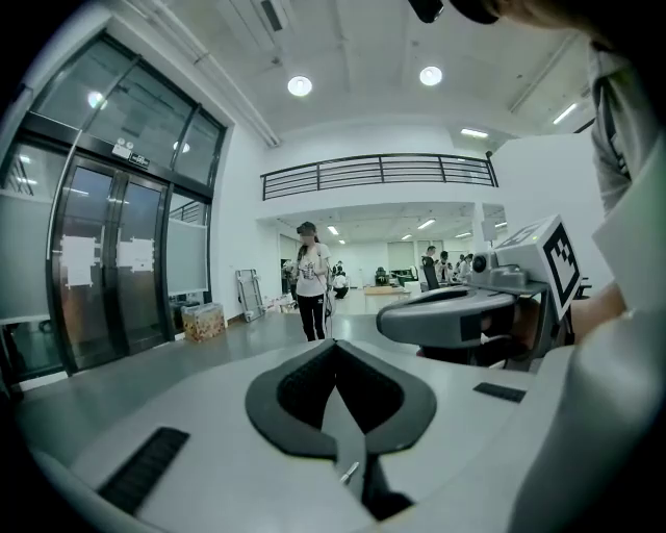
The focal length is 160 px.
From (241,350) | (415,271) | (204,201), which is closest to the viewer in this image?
(241,350)

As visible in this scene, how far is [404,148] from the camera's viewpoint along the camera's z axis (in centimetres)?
327.9

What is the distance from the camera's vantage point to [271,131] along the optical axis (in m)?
3.464

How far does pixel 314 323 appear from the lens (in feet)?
6.103

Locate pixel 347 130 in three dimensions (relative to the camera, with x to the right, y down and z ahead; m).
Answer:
(0.393, -3.587, 3.529)

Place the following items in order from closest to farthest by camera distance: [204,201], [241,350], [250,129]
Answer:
[241,350] → [204,201] → [250,129]

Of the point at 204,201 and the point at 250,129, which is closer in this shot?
the point at 204,201

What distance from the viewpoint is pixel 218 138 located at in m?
2.671

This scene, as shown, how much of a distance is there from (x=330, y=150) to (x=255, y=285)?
12.857ft

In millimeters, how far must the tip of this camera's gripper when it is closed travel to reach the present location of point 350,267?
7205

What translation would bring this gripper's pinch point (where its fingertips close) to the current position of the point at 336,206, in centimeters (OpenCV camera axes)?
(8.3, -131.0, 330.8)

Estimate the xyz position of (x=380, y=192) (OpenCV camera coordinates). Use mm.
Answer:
(1058, -1564, 3239)

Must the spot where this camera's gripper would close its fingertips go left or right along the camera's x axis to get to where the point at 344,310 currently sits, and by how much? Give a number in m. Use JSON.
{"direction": "right", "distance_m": 0.311}

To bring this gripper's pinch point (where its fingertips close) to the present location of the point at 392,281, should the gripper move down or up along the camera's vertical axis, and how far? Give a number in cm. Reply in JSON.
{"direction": "down", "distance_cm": 82.0}

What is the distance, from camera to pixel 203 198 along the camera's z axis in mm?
2525

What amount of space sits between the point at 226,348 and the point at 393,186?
4.322m

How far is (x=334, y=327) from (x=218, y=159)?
4.384 meters

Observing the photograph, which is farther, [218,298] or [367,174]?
[367,174]

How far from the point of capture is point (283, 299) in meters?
4.660

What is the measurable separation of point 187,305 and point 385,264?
273.03 inches

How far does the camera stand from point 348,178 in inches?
138.57

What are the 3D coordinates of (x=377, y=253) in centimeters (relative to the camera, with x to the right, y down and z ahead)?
(203.6, -41.3, 701.6)

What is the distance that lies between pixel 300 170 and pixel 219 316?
3.861 meters

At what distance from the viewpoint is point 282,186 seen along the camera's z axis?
3851 mm

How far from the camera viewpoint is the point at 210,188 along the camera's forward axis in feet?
8.577

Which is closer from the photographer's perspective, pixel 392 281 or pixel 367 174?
pixel 367 174

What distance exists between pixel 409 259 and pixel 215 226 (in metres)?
7.215
